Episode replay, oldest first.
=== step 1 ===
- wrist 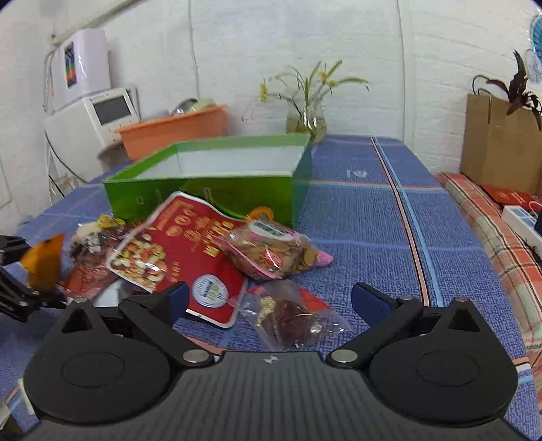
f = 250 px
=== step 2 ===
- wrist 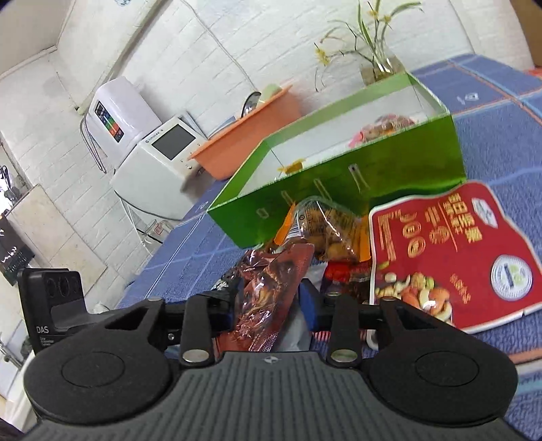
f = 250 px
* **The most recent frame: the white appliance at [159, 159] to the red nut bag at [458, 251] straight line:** 84.6 cm
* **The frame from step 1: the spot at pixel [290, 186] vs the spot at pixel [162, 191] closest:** the spot at pixel [290, 186]
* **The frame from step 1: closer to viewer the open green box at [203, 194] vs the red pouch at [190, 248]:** the red pouch
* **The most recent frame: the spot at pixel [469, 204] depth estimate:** 14.5 cm
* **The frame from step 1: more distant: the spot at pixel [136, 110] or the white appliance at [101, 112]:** the spot at pixel [136, 110]
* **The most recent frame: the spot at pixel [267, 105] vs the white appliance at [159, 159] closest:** the spot at pixel [267, 105]
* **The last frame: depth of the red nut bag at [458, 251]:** 12.5 cm
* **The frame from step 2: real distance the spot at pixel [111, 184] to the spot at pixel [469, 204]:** 123.4 cm
